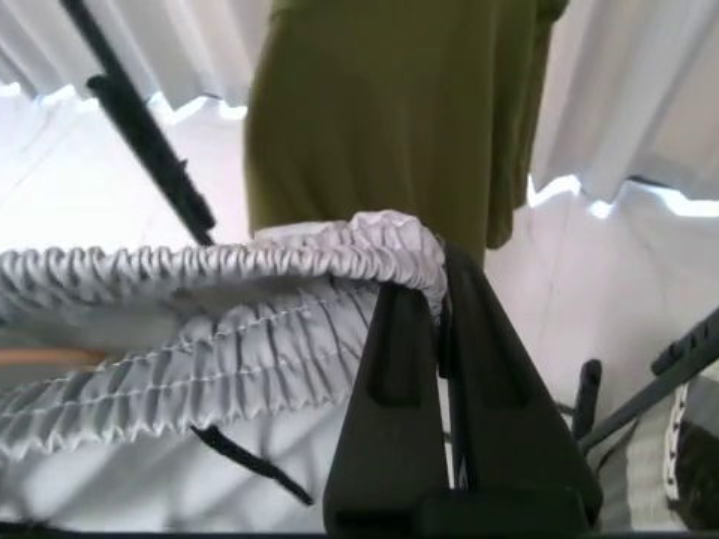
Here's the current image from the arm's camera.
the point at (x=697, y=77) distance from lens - 98.1 centimeters
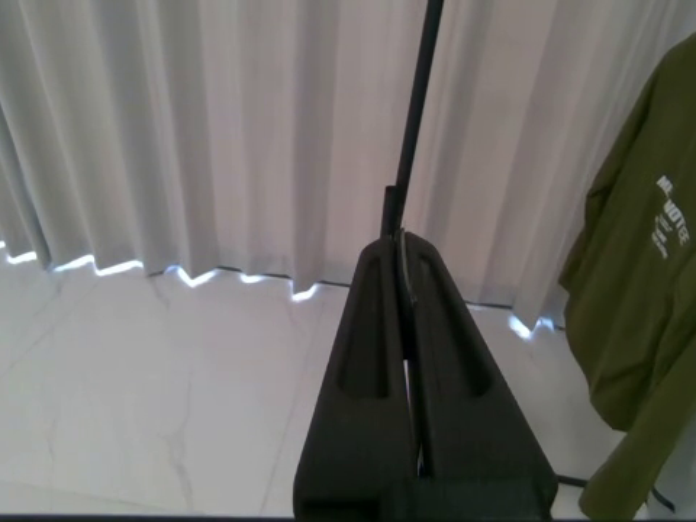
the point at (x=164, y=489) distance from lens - 109.0 centimeters
